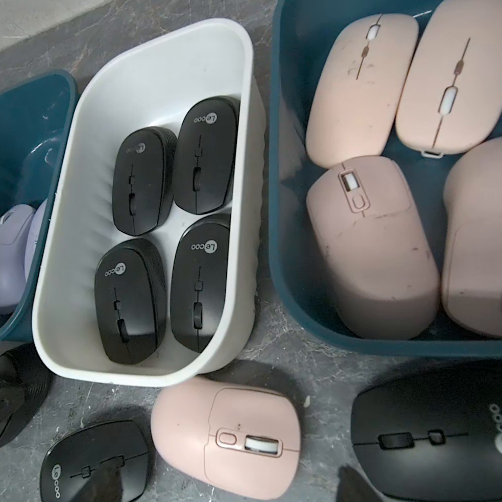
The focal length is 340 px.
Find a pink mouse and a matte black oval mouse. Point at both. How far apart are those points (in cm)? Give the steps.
Pink mouse: pixel (223, 428), depth ≈ 20.2 cm
Matte black oval mouse: pixel (199, 277), depth ≈ 23.6 cm
Difference across the image ≈ 8.5 cm
Depth difference = 23.6 − 20.2 = 3.4 cm
Distance = √(difference across the image² + depth difference²) = √(8.5² + 3.4²) = 9.2 cm
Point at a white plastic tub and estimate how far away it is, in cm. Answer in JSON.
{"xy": [189, 66], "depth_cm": 27.7}
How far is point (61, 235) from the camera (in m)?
0.268
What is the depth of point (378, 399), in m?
0.186
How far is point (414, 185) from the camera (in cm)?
22.0
